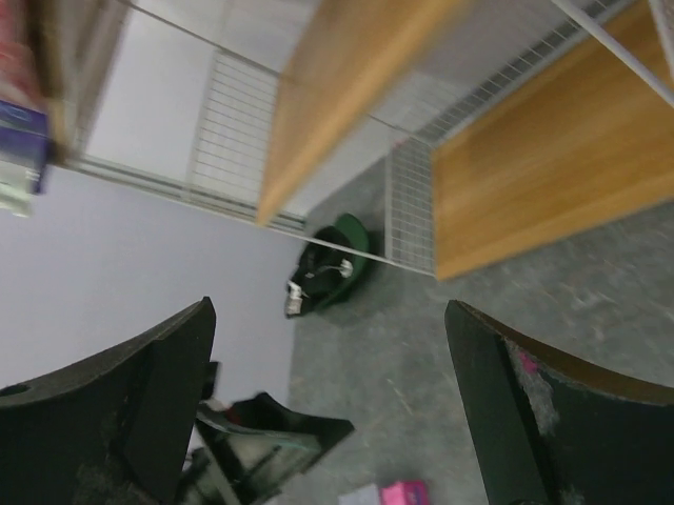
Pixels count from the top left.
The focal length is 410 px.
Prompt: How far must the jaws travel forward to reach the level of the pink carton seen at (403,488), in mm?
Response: about 13 millimeters

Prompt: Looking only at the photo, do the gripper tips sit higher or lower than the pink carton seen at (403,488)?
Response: higher

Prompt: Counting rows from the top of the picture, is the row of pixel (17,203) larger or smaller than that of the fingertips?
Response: smaller

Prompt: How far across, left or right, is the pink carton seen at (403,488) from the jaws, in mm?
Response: right 77 millimeters

